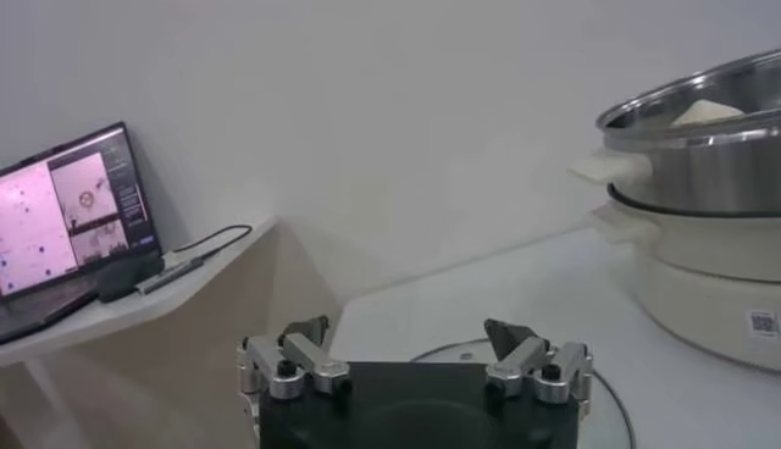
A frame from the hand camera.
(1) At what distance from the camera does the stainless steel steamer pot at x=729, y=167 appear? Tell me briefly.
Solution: Depth: 27.9 centimetres.
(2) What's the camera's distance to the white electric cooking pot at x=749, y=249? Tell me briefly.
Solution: The white electric cooking pot at x=749, y=249 sits about 29.6 centimetres away.
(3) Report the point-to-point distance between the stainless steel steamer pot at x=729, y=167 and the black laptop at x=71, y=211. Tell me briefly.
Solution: Just about 94.1 centimetres.
